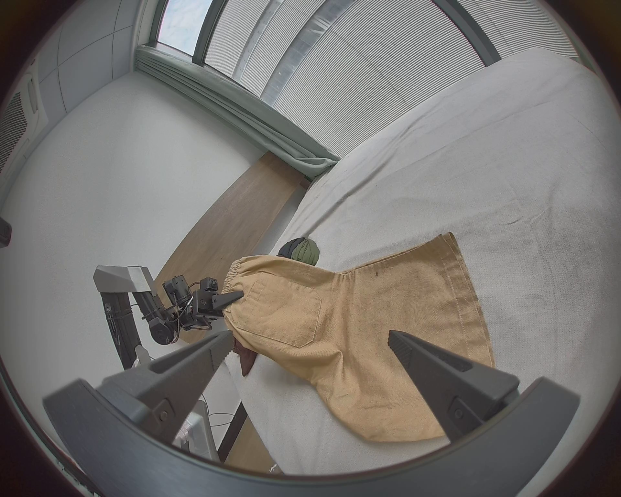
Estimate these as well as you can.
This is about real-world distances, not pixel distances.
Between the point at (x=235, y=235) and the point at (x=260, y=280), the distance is 80 centimetres.
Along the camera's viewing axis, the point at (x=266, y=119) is 104 centimetres out.
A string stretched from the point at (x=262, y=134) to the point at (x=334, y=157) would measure 59 centimetres.
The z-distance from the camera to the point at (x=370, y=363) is 21 centimetres.
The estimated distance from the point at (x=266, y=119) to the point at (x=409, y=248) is 133 centimetres.
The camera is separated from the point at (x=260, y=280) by 31 centimetres.
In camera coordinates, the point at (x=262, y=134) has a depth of 113 centimetres.
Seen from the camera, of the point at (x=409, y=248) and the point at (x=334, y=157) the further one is the point at (x=334, y=157).
